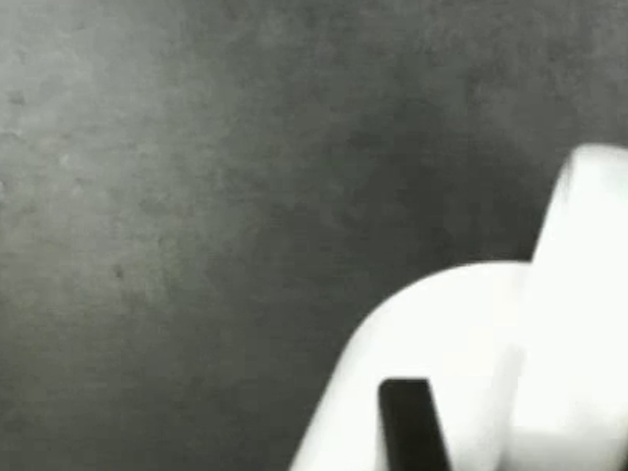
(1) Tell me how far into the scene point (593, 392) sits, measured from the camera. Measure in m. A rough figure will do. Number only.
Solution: 0.16
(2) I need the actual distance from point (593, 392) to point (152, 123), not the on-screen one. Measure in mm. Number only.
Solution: 148
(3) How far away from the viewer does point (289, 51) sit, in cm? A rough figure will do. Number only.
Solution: 27
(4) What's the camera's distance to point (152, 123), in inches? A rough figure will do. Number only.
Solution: 11
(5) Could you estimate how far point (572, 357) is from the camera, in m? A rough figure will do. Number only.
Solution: 0.16
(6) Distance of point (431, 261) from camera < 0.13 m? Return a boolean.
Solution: false
